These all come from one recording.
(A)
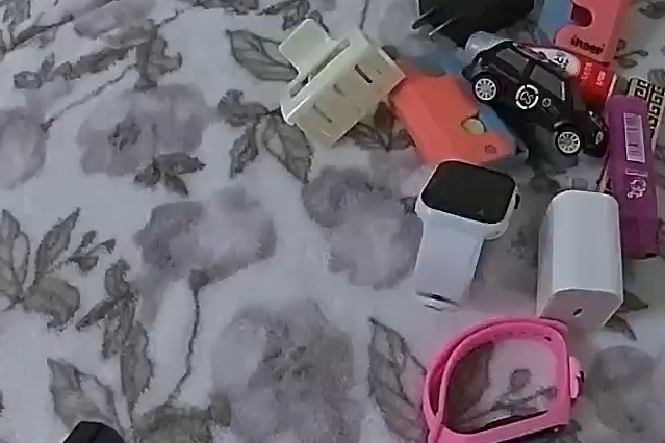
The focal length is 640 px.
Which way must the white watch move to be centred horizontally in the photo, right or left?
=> left
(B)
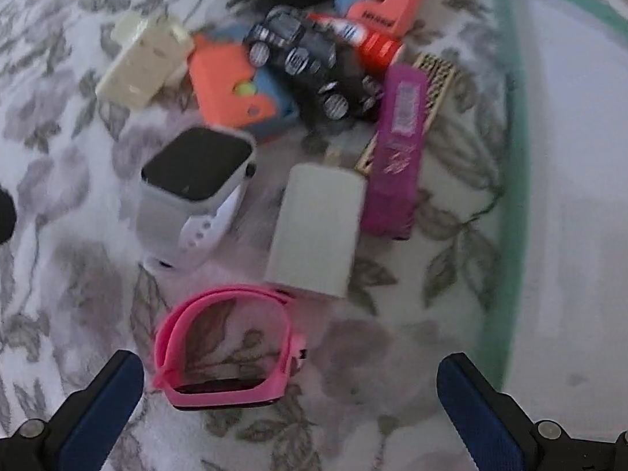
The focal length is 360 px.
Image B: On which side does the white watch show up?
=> left
